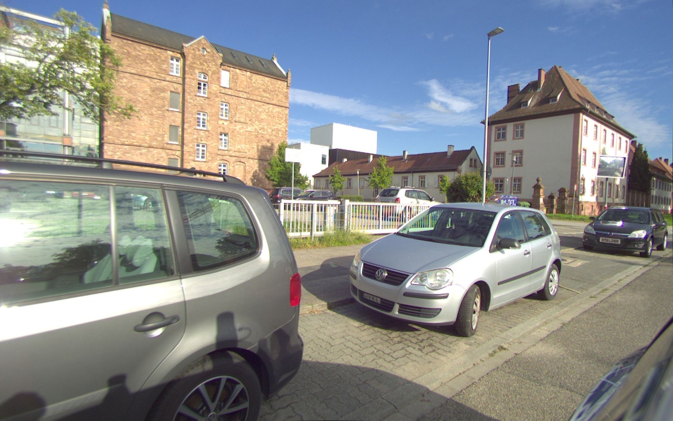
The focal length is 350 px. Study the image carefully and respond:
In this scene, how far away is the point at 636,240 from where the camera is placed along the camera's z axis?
10.4 meters

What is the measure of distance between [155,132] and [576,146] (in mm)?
47711

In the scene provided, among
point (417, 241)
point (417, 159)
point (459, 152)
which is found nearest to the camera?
point (417, 241)

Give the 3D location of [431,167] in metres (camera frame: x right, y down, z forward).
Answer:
(15.44, -5.84, 53.90)

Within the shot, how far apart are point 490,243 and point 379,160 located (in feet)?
172

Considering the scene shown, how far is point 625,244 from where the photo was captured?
1053 centimetres

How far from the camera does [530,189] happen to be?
1680 inches

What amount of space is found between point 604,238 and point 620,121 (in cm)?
5583

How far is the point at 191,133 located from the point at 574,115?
4428cm

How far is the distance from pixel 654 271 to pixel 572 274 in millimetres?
2727

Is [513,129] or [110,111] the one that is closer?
[110,111]

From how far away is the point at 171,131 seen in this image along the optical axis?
136ft

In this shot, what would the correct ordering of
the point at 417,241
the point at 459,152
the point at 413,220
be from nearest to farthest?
the point at 417,241
the point at 413,220
the point at 459,152

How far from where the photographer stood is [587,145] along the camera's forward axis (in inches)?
1561

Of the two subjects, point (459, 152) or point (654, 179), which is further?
point (654, 179)

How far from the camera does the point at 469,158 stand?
50952 millimetres

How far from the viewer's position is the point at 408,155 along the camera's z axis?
61.3 metres

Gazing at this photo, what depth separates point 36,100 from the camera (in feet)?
22.6

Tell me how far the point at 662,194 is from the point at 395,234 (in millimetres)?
89800

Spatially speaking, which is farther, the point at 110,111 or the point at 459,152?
the point at 459,152

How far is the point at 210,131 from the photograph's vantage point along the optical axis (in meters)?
43.4

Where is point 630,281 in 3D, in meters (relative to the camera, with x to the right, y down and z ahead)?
(5.94, 1.44, 6.93)

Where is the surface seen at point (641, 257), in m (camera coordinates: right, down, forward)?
(8.97, 1.42, 10.09)
